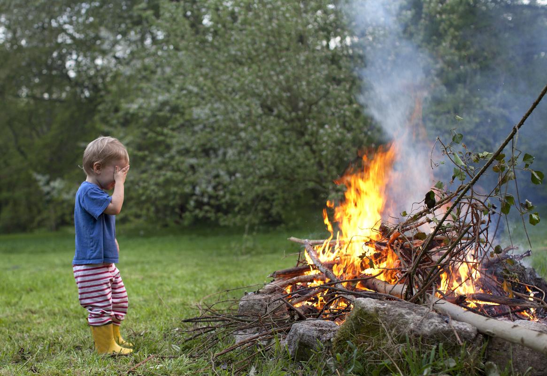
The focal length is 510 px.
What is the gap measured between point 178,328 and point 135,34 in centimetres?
1623

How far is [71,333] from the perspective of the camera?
4.22m

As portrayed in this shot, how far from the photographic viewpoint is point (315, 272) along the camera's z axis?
387 cm

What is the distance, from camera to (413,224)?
3324 millimetres

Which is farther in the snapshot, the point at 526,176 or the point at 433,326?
the point at 526,176

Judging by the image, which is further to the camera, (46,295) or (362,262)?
(46,295)

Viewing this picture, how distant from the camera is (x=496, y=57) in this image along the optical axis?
9.47m

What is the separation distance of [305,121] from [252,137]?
1.26m

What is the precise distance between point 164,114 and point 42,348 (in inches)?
446

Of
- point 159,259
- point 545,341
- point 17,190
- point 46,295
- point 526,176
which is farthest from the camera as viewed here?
point 17,190

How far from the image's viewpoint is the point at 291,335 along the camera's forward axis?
116 inches

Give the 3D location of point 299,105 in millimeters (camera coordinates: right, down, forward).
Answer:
(557, -1787, 10961)

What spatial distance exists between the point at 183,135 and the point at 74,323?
8312 mm

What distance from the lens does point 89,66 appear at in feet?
67.5

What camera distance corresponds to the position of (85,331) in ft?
14.1

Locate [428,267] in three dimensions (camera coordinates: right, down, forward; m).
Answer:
(0.94, 0.48, 3.09)

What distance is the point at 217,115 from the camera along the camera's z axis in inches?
452

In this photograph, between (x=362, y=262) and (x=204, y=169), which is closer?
(x=362, y=262)

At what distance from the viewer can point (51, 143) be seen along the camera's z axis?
71.8 feet

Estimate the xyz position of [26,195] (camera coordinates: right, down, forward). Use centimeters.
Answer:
(-1209, 38, 2484)

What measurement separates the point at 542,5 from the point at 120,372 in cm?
886

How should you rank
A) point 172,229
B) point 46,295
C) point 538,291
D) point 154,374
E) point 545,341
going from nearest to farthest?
1. point 545,341
2. point 154,374
3. point 538,291
4. point 46,295
5. point 172,229

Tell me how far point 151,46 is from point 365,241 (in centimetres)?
1527
